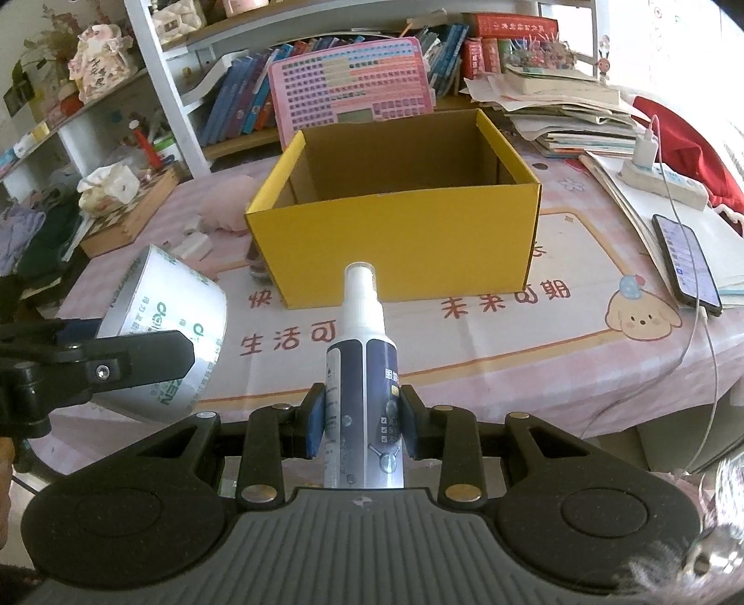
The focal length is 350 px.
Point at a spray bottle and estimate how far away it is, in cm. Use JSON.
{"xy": [362, 429], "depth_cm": 11.4}
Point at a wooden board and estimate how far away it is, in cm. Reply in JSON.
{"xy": [120, 227], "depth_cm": 52.8}
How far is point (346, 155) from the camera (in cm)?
42.2
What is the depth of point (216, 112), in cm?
67.4
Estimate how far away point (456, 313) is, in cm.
31.1
